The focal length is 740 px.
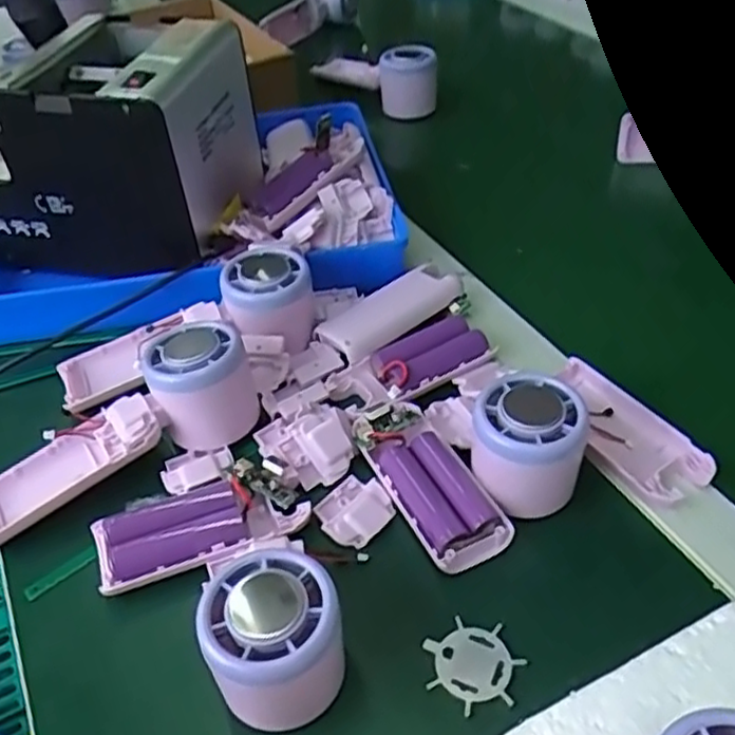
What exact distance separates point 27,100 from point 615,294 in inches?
20.79

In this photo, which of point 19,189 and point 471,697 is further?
point 19,189

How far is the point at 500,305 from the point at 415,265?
64 millimetres

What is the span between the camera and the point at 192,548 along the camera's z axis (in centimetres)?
35.9

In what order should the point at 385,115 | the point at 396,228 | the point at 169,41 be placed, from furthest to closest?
the point at 385,115 → the point at 396,228 → the point at 169,41

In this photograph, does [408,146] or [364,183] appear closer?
[364,183]

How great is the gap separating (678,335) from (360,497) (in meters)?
0.492

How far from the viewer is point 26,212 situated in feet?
1.623

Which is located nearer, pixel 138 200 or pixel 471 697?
pixel 471 697

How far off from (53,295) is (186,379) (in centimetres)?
15.5

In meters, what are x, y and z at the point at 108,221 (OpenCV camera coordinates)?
(-0.176, -0.099, 0.504)

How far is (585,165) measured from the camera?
0.646 m

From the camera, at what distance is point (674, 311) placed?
29.13 inches

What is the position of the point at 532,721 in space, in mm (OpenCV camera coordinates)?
(66, 142, 298)

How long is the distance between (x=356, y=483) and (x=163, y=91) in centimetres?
24.7

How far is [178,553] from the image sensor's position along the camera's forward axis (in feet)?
1.174

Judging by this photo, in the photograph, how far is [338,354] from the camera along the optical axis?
46.0 centimetres

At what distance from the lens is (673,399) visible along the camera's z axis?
2.547 ft

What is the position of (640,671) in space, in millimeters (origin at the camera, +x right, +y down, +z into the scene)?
(113, 126, 308)

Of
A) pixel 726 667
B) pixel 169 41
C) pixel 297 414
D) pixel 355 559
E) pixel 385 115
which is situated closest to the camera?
pixel 726 667

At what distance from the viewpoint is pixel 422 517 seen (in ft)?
1.214

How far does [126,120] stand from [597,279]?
0.452 meters

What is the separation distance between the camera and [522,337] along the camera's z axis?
1.622 ft
